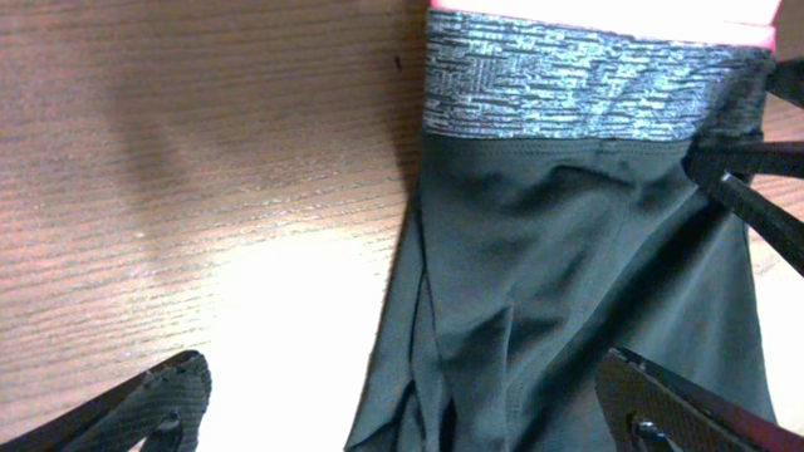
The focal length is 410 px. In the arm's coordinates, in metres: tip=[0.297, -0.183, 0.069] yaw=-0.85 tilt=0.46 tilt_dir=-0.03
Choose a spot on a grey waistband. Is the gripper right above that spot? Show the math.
Grey waistband: pixel (532, 79)
Spot straight below the gripper: (342, 285)
Gap right in the picture ≈ 0.068 m
Gap up in the picture ≈ 0.082 m
Picture right, in the arm's axes = (cos(yaw), sin(yaw)) = (cos(-0.85), sin(-0.85)) = (0.660, -0.751)
Picture up, in the arm's axes = (-sin(yaw), cos(yaw)) = (0.751, 0.660)
Move = gap right · picture right + gap up · picture up = 0.068 · (0.660, -0.751) + 0.082 · (0.751, 0.660) = (0.106, 0.003) m
Target = tip + move = (0.297, -0.183) + (0.106, 0.003) = (0.403, -0.180) m
Length of the move = √(0.106² + 0.003²) = 0.106 m
Lined up (within 0.02 m)? 0.106 ≥ 0.02, so no
